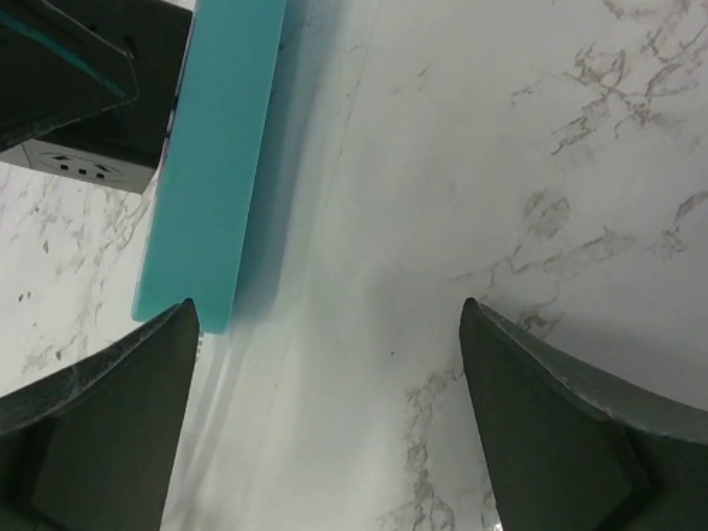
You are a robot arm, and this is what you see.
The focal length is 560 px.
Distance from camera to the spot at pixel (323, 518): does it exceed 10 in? No
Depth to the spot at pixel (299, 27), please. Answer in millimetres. Around 230 mm
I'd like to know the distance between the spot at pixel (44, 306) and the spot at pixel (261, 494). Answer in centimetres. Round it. Around 22 cm
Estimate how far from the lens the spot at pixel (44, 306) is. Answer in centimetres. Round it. Around 33 cm
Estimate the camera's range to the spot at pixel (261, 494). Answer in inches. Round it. Around 8 in
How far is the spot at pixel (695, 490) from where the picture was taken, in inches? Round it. Around 2 in
